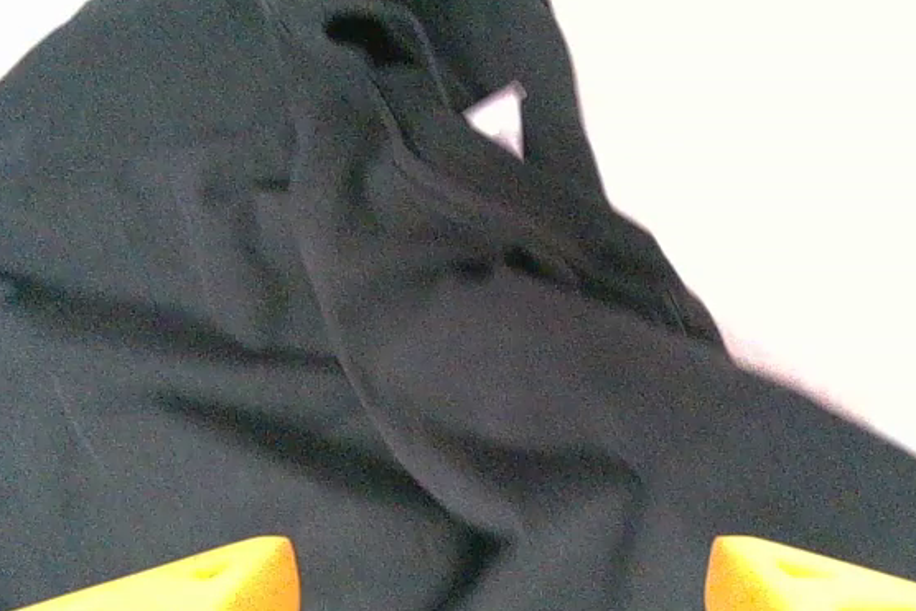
Compared with the fingertips, the black fabric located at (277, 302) sits off to the side by 3.3 inches left.
Only counting the approach direction, the white tag is forward of the fingertip plane by 6.7 inches.
Per the wrist feed, pointing the jaws at the white tag needs a move up.
The axial distance from the jaws to the black fabric is 6.1 inches.
